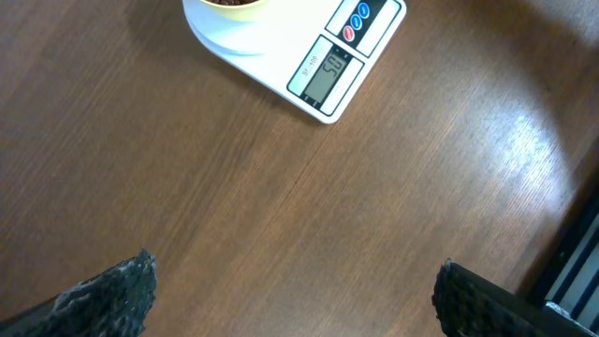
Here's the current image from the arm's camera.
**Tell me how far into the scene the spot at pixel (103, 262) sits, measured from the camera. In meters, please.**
Somewhere near 0.33 m.

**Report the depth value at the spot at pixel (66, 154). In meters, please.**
0.34 m or so.

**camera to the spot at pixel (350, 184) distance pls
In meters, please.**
I'd estimate 0.32 m.

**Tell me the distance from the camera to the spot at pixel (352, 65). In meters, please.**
Close to 0.31 m.

